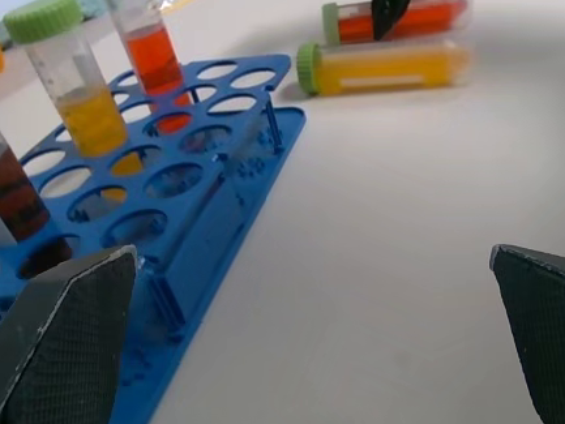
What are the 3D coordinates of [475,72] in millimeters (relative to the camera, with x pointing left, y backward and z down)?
(-127, -344, -92)

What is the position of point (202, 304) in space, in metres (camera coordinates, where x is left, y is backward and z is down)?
(0.034, -0.220, 0.040)

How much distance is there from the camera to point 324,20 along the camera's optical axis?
428mm

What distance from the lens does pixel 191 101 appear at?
32.4cm

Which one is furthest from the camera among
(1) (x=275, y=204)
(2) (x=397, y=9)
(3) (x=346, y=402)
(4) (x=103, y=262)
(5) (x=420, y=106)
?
(2) (x=397, y=9)

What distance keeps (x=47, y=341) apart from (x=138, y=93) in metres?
0.283

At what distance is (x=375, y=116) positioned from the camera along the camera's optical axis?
1.070 ft

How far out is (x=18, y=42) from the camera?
8.95 inches

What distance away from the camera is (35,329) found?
6.4 cm

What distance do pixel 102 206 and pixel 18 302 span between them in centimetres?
16.8

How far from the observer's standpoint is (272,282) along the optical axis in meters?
0.229

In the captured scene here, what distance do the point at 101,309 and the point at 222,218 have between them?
0.511ft

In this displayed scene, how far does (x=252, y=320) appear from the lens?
0.214 metres

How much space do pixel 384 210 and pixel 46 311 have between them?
0.662 ft

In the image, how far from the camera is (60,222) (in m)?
0.220

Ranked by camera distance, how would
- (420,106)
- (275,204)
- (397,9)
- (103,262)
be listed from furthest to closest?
(397,9) → (420,106) → (275,204) → (103,262)

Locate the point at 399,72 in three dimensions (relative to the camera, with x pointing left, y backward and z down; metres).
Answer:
(-0.077, -0.342, -0.092)

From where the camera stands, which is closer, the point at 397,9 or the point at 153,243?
the point at 153,243

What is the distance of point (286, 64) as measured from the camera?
0.310m

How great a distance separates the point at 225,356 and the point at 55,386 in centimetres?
14.0

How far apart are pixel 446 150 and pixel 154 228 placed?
162 mm

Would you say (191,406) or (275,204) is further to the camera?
(275,204)

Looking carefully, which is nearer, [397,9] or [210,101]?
[210,101]
